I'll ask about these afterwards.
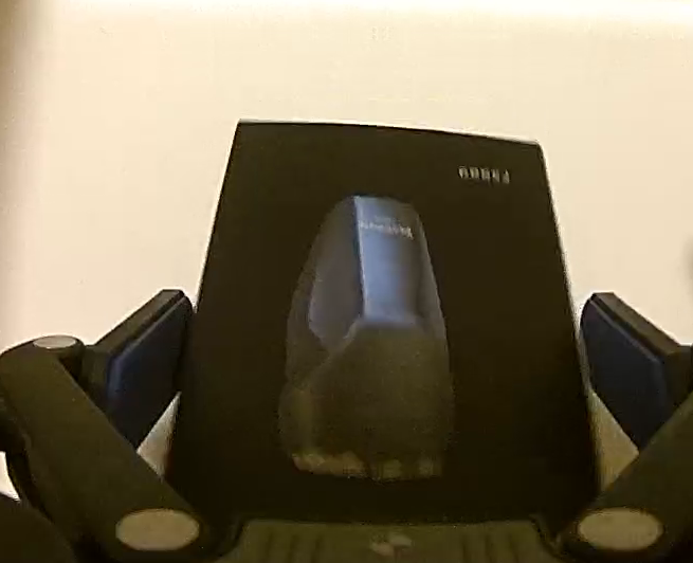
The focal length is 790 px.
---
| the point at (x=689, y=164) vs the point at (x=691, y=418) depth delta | 0.174 metres. |
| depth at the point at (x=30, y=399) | 0.088 metres. |
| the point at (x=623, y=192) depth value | 0.250 metres. |
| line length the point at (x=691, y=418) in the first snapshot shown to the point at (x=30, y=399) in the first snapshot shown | 0.075 metres. |
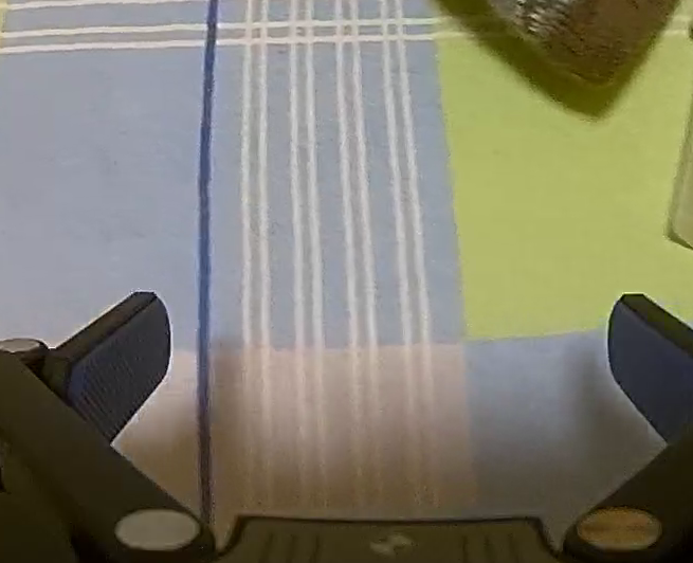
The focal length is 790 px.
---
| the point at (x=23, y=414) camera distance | 0.086 metres. |
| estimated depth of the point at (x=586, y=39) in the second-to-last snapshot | 0.265 metres. |
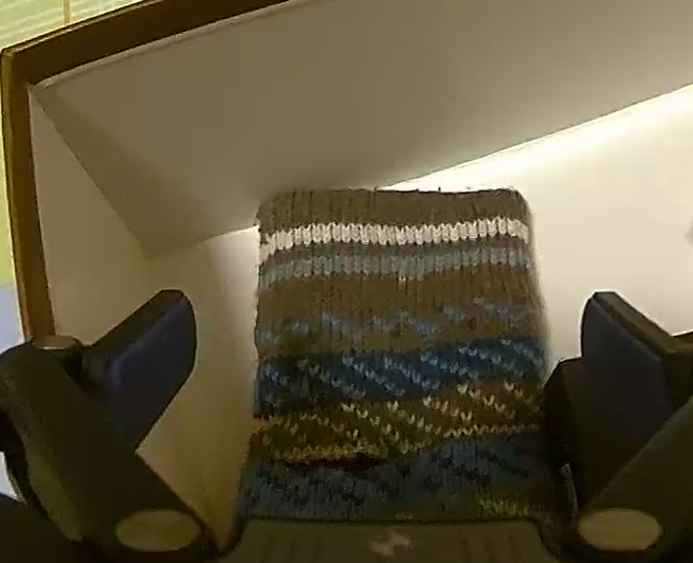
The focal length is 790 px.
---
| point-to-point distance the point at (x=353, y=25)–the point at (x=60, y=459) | 0.141 metres. |
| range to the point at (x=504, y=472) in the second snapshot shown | 0.213 metres. |
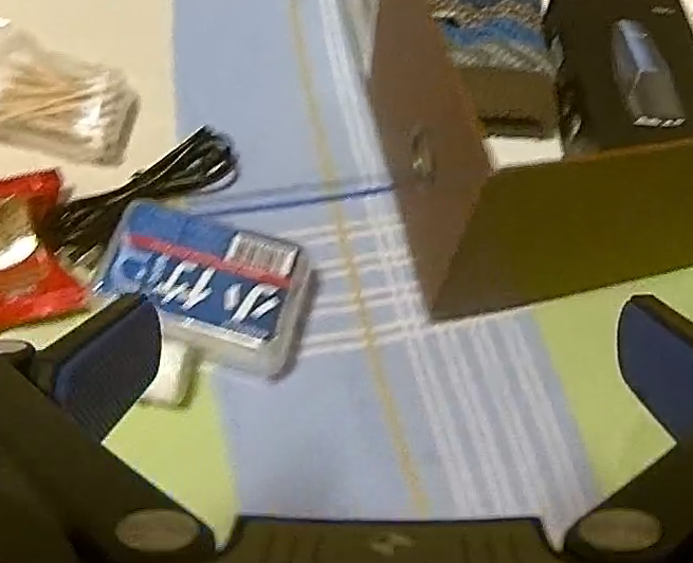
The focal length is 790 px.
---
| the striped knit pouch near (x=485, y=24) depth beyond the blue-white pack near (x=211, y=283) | 0.076 metres. |
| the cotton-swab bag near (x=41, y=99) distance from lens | 0.364 metres. |
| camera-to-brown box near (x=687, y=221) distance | 0.315 metres. |
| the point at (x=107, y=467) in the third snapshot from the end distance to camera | 0.077 metres. |
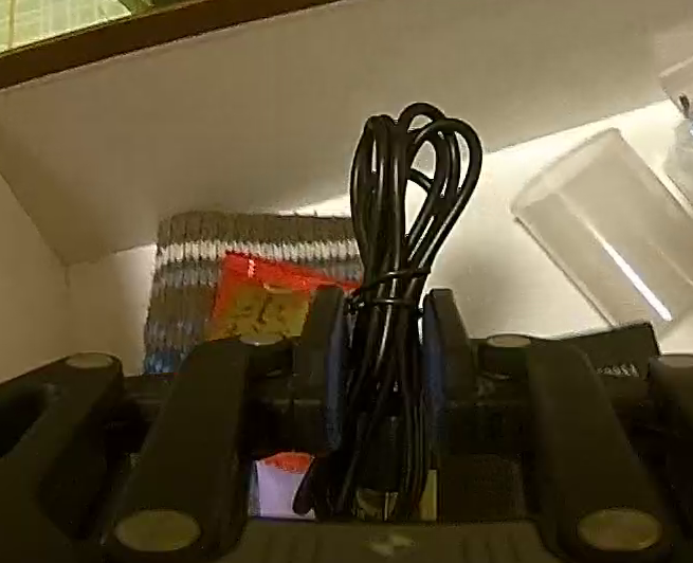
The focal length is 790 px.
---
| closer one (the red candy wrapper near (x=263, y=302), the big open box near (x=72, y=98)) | The big open box. |
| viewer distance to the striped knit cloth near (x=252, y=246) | 0.276 metres. |
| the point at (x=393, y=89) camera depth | 0.256 metres. |
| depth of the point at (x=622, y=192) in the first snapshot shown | 0.250 metres. |
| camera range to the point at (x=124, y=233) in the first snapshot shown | 0.226 metres. |
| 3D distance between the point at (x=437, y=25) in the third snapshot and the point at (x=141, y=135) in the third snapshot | 0.083 metres. |
